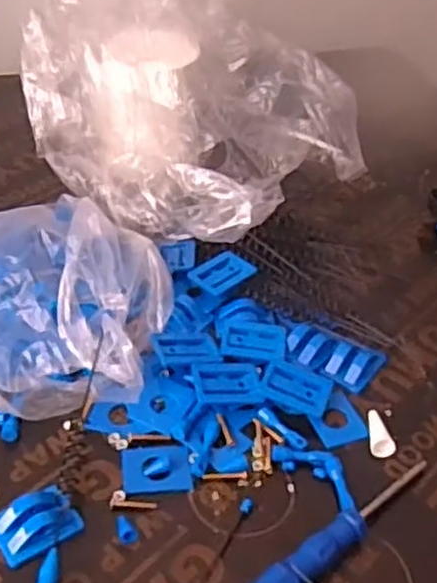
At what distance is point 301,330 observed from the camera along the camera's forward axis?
54.5 cm

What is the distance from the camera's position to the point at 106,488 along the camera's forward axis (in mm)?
447

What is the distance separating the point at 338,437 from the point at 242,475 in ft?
0.23

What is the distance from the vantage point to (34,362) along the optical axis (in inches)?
19.46

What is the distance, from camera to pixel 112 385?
1.631 ft

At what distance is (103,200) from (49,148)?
0.07 meters

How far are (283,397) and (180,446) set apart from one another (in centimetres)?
7.6

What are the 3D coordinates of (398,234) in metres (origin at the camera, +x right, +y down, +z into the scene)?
(0.159, -0.050, 0.667)

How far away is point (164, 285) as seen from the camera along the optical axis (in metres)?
0.55

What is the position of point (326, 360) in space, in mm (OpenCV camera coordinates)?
(75, 48, 527)

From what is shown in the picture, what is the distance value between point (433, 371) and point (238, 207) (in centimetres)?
18.3

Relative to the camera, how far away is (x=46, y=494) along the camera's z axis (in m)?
0.43

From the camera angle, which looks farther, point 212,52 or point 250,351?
point 212,52

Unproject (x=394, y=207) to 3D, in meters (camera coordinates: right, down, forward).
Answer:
(0.162, -0.077, 0.693)

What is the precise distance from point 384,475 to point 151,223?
0.859 feet

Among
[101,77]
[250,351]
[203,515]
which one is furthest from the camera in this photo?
[101,77]

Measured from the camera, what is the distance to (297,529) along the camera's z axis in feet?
1.44

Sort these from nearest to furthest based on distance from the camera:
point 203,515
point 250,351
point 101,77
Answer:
point 203,515
point 250,351
point 101,77

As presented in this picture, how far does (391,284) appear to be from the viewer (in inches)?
24.05

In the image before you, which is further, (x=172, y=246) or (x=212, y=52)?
(x=212, y=52)

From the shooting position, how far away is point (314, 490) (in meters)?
0.45

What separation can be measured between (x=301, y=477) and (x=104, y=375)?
5.58 inches

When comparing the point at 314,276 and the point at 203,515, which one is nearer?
the point at 203,515
